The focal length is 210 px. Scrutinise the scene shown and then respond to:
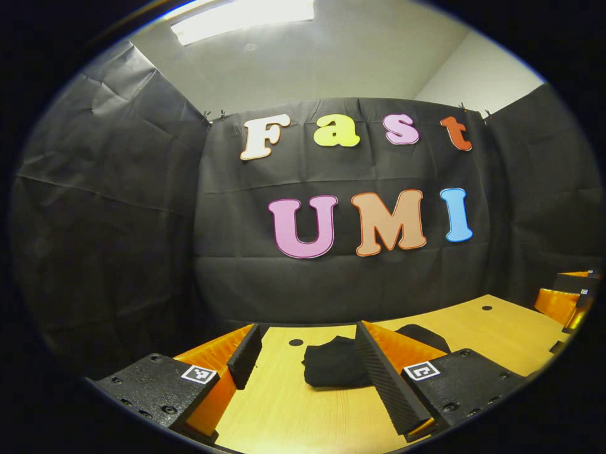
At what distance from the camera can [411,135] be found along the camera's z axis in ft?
2.627

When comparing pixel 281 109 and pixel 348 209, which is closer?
pixel 348 209

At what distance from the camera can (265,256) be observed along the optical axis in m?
0.874

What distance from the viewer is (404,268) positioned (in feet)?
2.486

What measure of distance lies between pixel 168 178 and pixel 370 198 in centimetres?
88.6

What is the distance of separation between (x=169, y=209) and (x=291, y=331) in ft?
2.520

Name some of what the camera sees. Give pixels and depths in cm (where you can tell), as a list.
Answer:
- table (294, 410)
- garment (337, 362): 43.7 cm

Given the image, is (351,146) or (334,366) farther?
(351,146)

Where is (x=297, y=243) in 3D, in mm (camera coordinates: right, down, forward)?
(-23, 79, 861)

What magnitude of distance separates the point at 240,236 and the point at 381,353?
0.889m

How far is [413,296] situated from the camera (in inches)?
28.86

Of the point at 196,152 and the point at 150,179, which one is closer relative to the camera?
the point at 150,179

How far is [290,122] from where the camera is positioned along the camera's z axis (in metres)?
0.932

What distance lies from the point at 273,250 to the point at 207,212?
16.59 inches

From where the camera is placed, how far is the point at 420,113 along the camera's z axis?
0.795 metres

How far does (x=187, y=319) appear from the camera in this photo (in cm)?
69.1

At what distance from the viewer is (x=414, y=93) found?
1552 millimetres

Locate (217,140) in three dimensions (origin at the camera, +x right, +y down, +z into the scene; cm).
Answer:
(-50.8, -58.1, 101.0)
